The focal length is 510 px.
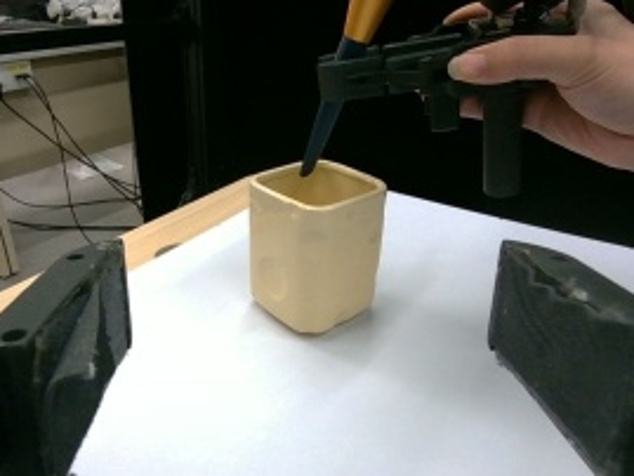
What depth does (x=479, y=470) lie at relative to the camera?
0.299m

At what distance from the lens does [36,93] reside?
1.460 m

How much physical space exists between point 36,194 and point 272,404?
2202mm

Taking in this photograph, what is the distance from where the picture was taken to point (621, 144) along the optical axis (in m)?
0.300

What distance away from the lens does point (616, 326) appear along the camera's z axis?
7.5cm

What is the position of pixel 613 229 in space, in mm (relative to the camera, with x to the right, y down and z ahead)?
(538, -15, 981)

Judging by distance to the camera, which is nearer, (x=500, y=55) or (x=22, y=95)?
(x=500, y=55)

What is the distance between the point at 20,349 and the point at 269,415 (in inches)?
11.05

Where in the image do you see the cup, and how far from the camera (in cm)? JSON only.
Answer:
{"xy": [314, 243], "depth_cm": 34.7}

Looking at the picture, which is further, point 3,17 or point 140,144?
point 3,17

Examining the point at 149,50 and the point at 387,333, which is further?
the point at 149,50

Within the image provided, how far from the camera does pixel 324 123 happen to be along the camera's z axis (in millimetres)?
355

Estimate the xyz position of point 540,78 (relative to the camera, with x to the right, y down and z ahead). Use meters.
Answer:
(0.119, -0.085, 0.285)

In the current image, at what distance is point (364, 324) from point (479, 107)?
0.182 metres

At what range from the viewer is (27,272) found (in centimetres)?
160.9

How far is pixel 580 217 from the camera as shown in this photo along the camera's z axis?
1.001 metres

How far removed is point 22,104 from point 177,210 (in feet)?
3.759

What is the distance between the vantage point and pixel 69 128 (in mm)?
1610
